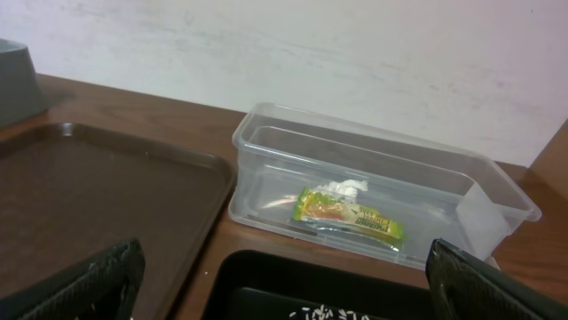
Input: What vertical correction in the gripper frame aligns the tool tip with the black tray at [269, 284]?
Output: Down 14.3 cm
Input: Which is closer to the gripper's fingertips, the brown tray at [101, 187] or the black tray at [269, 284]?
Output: The black tray
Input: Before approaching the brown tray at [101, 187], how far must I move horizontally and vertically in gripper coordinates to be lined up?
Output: Left 21.7 cm / down 10.2 cm
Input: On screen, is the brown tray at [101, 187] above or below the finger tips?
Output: Above
